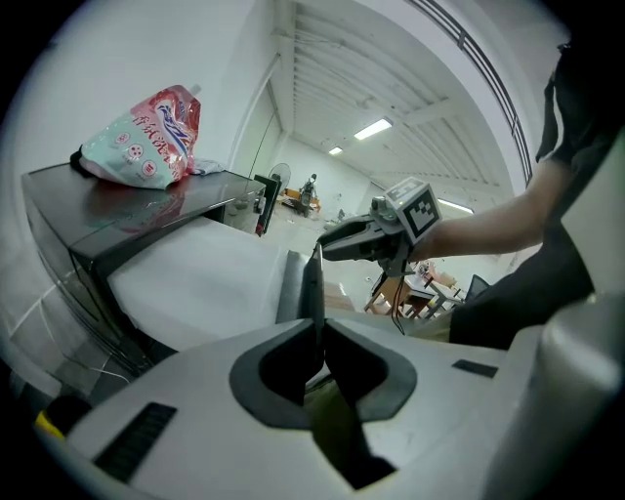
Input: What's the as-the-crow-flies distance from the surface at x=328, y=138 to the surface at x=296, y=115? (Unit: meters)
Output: 1.23 metres.
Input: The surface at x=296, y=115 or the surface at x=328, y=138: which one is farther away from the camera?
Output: The surface at x=328, y=138.
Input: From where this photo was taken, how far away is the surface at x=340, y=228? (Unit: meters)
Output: 0.27 metres.
